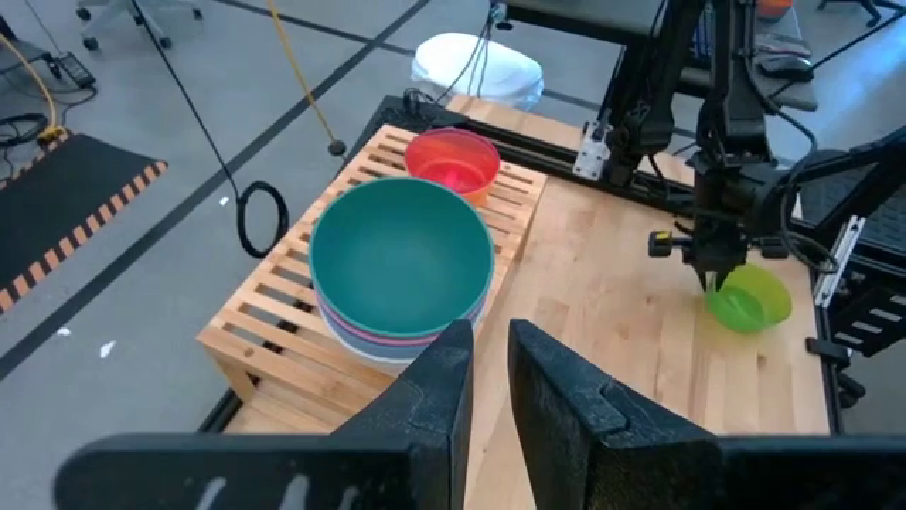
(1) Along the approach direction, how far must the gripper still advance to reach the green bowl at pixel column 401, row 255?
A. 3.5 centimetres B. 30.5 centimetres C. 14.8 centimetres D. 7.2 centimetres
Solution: B
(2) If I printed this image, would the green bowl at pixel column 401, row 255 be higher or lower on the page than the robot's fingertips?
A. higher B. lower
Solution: A
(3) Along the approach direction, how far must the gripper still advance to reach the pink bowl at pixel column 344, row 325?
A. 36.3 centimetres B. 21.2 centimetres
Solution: B
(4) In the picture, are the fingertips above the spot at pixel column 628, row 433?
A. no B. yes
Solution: B
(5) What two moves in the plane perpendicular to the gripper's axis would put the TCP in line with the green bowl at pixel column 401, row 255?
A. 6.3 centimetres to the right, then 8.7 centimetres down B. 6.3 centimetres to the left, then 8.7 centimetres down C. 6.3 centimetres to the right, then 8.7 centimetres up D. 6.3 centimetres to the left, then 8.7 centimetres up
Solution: B
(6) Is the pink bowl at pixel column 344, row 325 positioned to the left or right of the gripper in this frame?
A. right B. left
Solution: B
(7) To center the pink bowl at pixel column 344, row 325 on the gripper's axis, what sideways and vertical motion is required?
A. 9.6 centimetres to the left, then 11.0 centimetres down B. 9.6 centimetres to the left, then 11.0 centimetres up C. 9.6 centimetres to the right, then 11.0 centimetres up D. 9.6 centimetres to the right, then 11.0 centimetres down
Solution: A
